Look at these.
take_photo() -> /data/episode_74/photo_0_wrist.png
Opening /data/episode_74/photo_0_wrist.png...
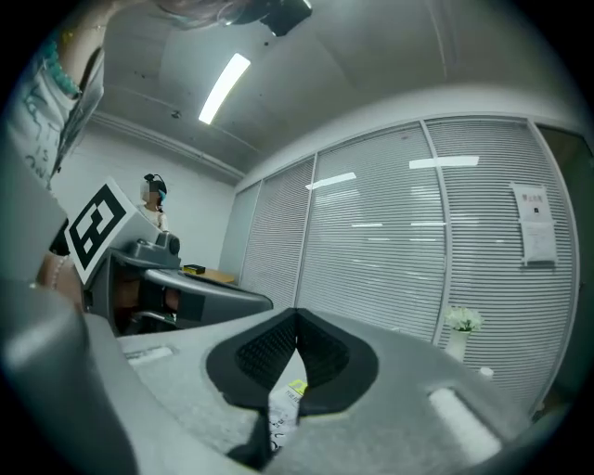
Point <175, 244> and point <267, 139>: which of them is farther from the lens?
point <267, 139>
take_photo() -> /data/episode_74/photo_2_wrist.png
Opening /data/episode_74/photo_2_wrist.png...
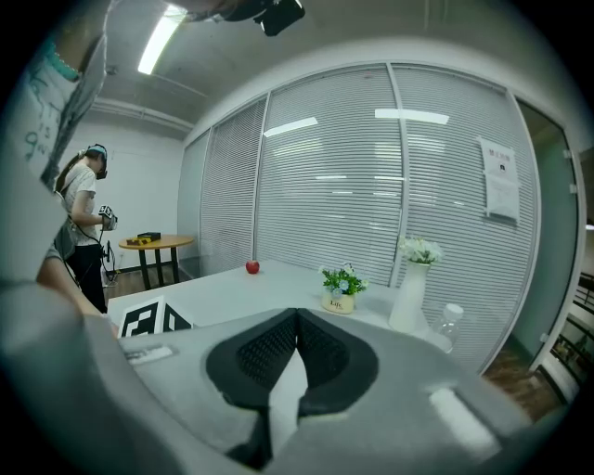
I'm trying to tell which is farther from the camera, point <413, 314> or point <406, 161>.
point <406, 161>
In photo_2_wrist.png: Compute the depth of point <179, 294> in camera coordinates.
~458 millimeters
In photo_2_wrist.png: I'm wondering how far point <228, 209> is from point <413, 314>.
~1622 millimeters
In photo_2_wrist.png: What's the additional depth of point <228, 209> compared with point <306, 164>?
~433 millimeters
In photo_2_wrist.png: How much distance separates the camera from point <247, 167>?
~1232 millimeters
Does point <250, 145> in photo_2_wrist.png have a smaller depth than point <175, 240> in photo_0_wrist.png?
no
